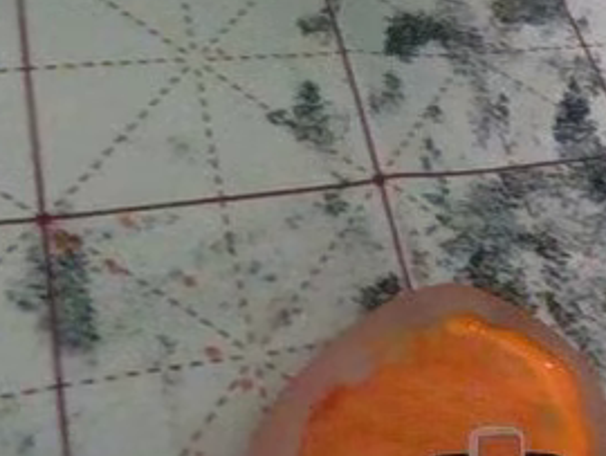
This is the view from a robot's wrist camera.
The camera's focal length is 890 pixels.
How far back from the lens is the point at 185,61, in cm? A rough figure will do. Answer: Somewhere near 29 centimeters.
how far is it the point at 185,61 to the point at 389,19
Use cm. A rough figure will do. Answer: 8 centimeters or so.
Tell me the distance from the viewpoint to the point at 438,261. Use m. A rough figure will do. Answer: Its depth is about 0.27 meters.
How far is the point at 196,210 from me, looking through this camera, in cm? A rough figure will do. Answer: The depth is 27 centimeters.
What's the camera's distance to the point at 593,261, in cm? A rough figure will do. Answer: Depth: 28 centimeters.
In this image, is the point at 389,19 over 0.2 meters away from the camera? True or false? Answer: true
